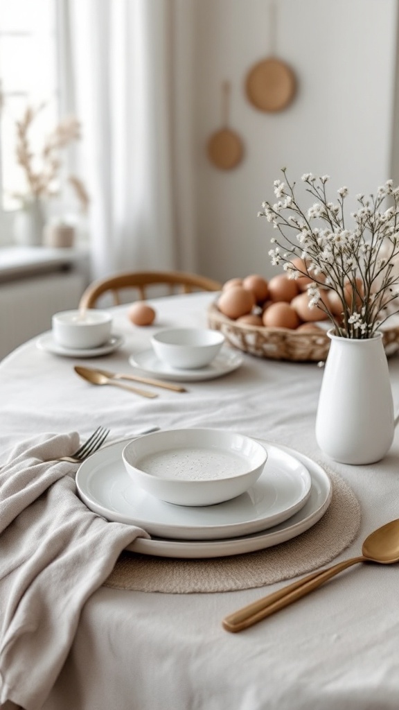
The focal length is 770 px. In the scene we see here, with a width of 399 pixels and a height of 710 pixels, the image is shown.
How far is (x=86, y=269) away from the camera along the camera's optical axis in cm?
326

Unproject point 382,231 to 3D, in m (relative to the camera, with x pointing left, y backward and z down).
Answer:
(-0.22, -0.95, -0.15)

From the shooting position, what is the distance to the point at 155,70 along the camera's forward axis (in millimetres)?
3154

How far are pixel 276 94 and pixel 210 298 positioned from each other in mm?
1612

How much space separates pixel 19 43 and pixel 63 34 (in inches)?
7.6

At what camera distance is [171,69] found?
3344 mm

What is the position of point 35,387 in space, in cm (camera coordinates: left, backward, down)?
(30, -140, 6)

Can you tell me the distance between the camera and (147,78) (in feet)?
10.3

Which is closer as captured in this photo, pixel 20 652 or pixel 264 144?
pixel 20 652

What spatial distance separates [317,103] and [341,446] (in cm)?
259

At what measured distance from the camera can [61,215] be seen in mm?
3355

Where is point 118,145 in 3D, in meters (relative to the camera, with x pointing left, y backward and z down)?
(0.33, -3.15, -0.85)

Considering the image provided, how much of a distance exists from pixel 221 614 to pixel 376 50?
292 centimetres

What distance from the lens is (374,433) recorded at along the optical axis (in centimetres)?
103

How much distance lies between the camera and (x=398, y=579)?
766 mm

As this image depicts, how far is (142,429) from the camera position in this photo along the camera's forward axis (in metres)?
1.18

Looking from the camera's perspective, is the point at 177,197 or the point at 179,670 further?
the point at 177,197

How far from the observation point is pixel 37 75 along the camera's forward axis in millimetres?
3162

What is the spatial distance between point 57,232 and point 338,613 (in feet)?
8.61

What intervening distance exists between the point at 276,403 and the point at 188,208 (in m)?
2.26

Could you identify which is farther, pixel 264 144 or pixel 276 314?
pixel 264 144

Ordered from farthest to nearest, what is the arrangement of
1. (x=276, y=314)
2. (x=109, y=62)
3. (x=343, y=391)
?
(x=109, y=62), (x=276, y=314), (x=343, y=391)

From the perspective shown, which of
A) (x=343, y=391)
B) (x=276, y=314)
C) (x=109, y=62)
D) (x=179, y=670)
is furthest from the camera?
(x=109, y=62)
